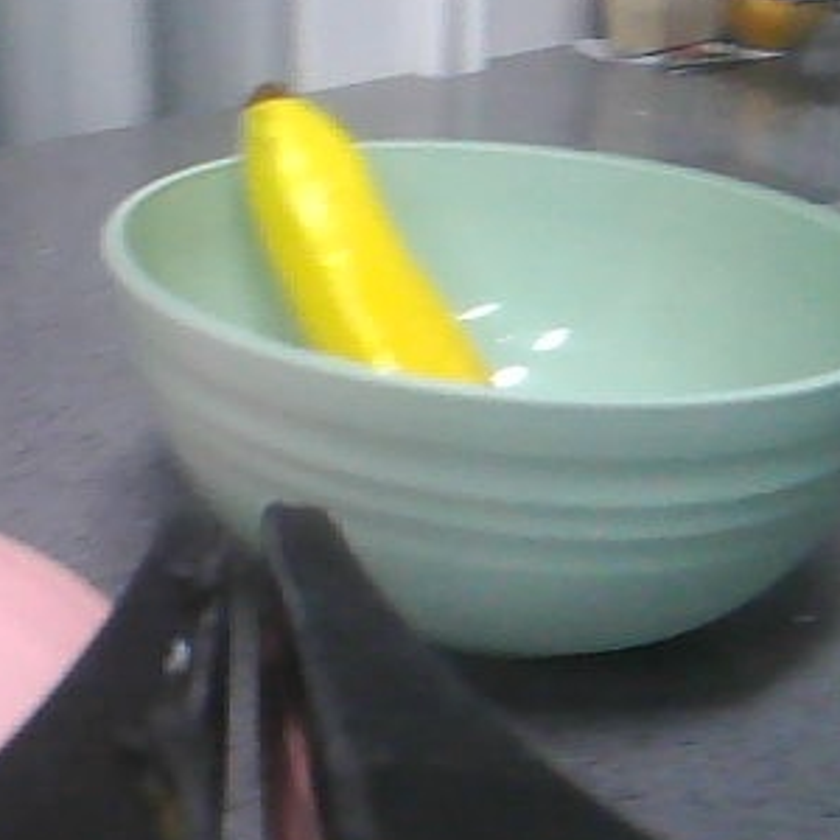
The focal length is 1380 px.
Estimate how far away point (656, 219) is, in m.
0.421
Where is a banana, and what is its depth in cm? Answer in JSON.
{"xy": [365, 303], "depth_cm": 38.1}
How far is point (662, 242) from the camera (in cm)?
42.0
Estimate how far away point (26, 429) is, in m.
0.444
